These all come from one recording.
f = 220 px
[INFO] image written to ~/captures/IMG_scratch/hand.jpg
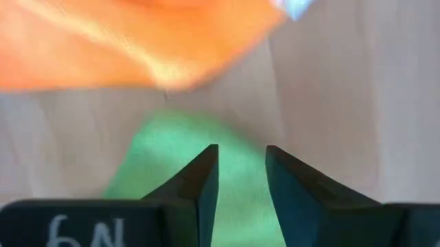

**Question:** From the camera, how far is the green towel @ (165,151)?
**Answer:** Approximately 16.1 cm

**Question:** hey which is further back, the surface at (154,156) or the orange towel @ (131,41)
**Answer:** The surface at (154,156)

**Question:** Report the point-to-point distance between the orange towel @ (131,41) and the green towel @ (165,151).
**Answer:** Approximately 7.6 cm

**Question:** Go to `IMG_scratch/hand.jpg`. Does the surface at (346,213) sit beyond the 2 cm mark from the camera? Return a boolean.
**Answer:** True

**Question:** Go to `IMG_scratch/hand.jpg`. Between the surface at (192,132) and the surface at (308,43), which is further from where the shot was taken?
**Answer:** The surface at (192,132)

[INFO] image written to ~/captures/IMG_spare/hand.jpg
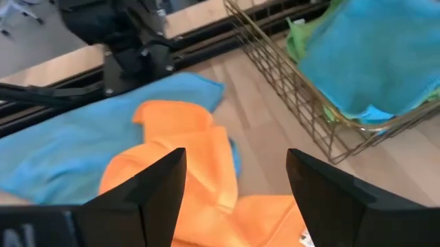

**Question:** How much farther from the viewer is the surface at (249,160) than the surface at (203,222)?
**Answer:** Approximately 5.4 cm

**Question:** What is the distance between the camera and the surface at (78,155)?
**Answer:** Approximately 32.3 cm

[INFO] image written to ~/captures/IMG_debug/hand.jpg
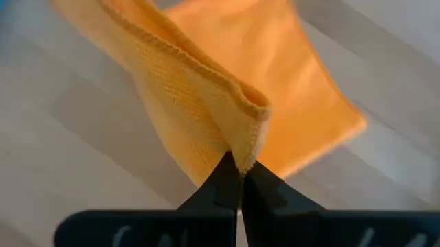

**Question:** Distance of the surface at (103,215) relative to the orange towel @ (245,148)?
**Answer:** Approximately 6.5 cm

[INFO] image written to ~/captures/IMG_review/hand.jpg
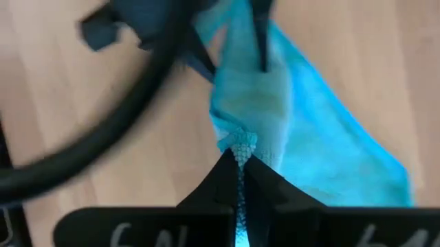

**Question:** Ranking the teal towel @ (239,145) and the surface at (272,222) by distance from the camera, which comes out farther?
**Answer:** The teal towel @ (239,145)

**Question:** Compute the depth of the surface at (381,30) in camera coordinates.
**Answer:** Approximately 24.0 cm

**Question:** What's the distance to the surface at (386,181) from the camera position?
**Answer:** Approximately 24.3 cm

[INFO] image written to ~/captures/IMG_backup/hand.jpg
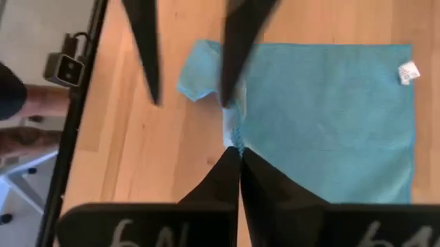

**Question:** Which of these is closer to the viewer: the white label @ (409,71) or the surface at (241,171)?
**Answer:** The surface at (241,171)

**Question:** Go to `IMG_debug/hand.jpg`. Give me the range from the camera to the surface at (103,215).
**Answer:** Approximately 3.4 cm

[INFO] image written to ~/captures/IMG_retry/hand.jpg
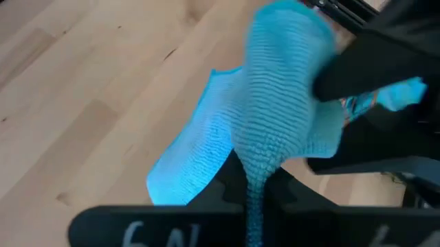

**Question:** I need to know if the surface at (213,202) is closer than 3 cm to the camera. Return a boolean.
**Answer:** False

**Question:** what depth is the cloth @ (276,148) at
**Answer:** Approximately 8.7 cm

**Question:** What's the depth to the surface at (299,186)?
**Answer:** Approximately 6.9 cm

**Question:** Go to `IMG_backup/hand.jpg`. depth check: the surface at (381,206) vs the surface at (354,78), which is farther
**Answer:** The surface at (354,78)

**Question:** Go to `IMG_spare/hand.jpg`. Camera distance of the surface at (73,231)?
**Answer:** Approximately 3.5 cm

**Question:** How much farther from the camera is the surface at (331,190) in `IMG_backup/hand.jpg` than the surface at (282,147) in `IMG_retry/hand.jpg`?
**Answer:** 20.8 cm

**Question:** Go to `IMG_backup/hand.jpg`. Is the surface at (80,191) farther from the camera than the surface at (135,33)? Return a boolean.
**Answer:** True

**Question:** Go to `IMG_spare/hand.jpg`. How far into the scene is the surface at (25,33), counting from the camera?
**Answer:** Approximately 236.5 cm

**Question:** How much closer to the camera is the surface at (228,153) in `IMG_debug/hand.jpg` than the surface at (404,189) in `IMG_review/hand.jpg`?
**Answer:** 14.4 cm

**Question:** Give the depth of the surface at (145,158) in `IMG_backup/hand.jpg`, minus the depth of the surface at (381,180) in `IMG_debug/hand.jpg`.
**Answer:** 13.7 cm

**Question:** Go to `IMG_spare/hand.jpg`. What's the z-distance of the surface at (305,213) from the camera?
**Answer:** Approximately 8.9 cm

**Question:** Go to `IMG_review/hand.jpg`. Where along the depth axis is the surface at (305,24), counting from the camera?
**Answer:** Approximately 24.4 cm

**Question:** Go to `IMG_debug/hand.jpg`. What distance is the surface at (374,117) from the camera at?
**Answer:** Approximately 23.0 cm

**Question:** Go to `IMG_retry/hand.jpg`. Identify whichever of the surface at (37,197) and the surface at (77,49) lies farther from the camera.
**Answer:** The surface at (77,49)

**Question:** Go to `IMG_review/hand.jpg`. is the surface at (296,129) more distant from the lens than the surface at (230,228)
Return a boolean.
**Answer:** True

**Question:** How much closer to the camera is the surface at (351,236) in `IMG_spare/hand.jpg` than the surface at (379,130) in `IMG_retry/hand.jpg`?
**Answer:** 8.6 cm

